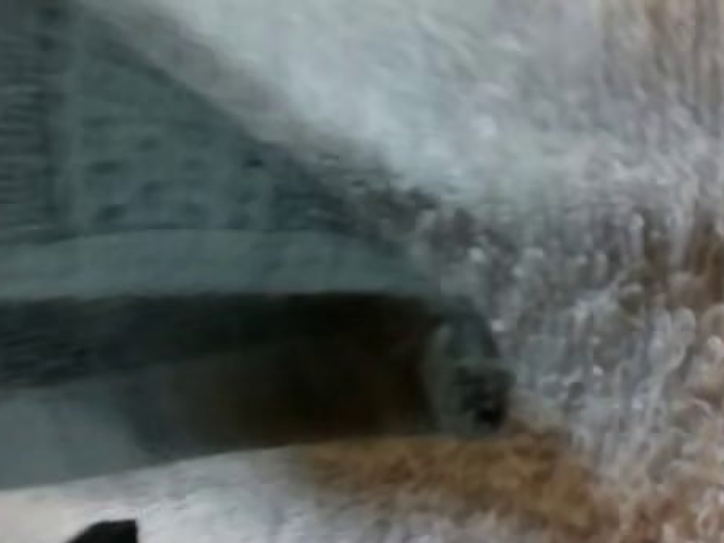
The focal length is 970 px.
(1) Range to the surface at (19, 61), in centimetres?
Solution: 14.2
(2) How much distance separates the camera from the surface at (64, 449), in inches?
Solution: 6.3
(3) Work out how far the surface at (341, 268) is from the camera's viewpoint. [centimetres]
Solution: 13.6
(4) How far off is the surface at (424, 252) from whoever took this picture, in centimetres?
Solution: 14.4
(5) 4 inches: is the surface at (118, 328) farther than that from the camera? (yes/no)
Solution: Yes.
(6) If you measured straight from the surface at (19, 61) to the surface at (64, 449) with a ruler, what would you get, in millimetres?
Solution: 62
